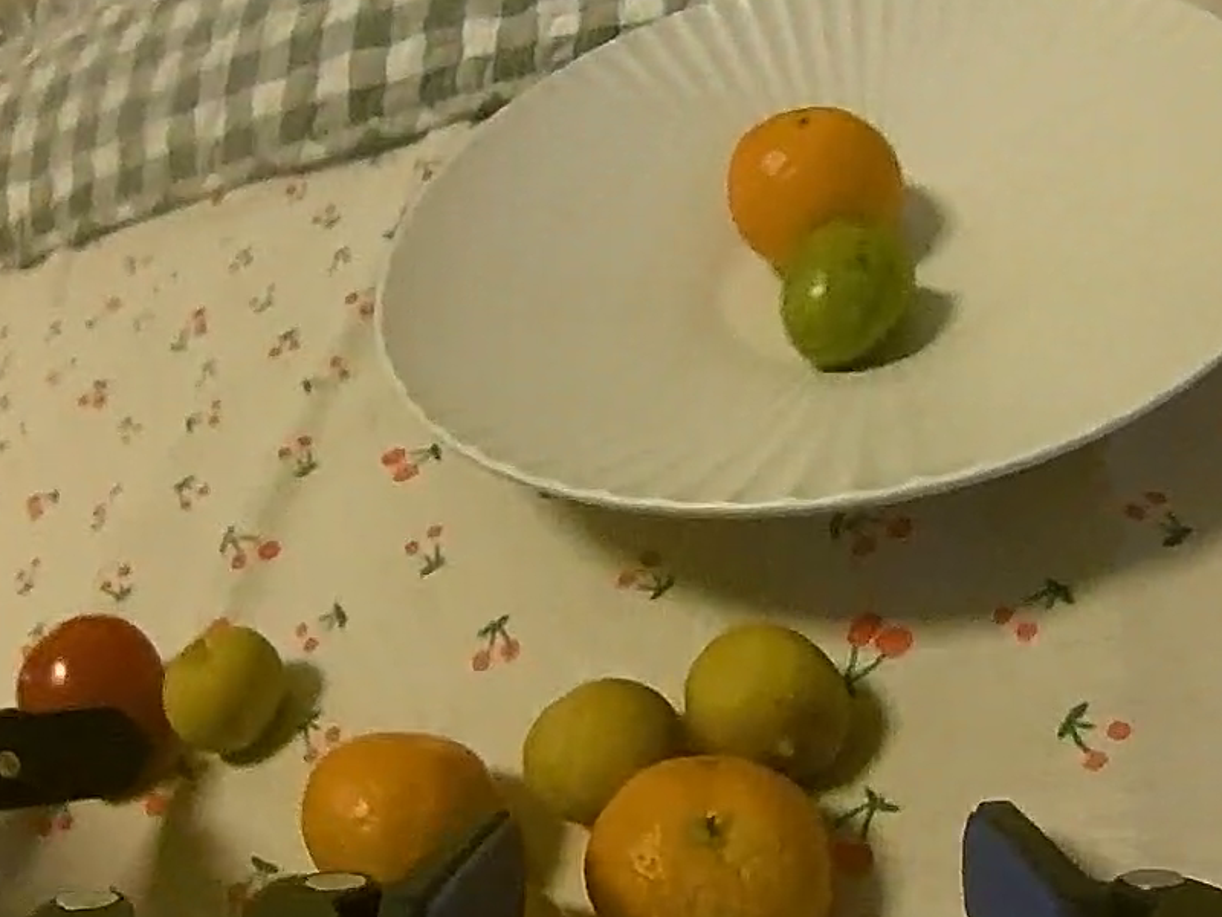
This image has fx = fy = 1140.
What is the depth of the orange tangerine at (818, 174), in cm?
26.9
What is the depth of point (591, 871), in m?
0.166
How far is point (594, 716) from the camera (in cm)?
18.5
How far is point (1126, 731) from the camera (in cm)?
18.1
